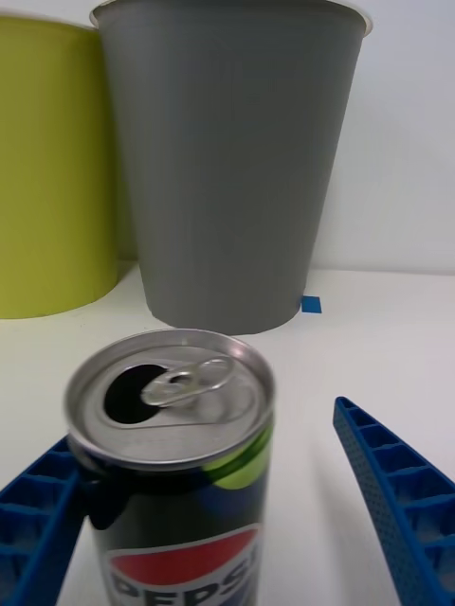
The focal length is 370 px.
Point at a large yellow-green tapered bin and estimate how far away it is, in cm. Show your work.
Position in the image: (53, 169)
Edges: (58, 23), (58, 311)
Span in the image = 311 - 23 = 288 px
Actual span ≈ 22.7 cm
Distance from the camera = focal length · actual span / span in the image = 370 · 22.7 / 288 = 29.2 cm
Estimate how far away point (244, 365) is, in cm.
10.0
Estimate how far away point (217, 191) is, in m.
0.257
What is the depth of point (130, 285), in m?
0.414
